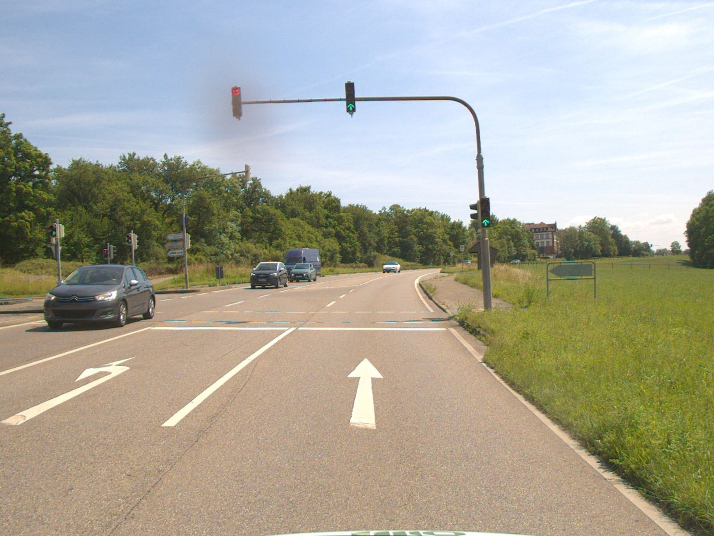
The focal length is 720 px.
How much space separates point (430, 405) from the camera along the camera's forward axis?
780 centimetres

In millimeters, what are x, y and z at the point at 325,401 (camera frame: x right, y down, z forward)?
(-356, 1426, 8115)

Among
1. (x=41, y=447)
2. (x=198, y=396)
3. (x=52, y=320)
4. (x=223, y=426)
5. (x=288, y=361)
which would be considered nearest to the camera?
(x=41, y=447)

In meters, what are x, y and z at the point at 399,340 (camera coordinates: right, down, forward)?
(0.84, 1.36, 14.28)

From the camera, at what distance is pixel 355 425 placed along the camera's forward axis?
273 inches

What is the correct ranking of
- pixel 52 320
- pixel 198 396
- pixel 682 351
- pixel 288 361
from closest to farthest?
pixel 198 396 → pixel 682 351 → pixel 288 361 → pixel 52 320

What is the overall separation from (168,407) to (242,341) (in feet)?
21.2

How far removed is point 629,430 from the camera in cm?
565

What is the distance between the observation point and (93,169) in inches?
2601

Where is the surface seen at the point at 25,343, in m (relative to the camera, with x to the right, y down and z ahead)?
(-6.42, 1.39, 14.09)

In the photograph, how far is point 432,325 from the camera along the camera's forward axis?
17.5m

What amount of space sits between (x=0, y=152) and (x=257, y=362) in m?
57.4

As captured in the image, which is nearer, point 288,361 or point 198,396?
point 198,396

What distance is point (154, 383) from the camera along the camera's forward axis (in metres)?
9.22

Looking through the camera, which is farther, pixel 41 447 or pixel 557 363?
pixel 557 363

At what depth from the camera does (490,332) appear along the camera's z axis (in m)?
13.6

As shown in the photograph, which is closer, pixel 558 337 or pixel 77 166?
pixel 558 337

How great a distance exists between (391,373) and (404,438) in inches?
152

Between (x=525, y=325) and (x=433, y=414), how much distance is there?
17.6ft

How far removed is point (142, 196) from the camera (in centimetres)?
7422

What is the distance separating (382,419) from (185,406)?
213 cm

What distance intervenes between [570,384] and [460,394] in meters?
1.26

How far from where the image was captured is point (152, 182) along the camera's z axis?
73.9 m
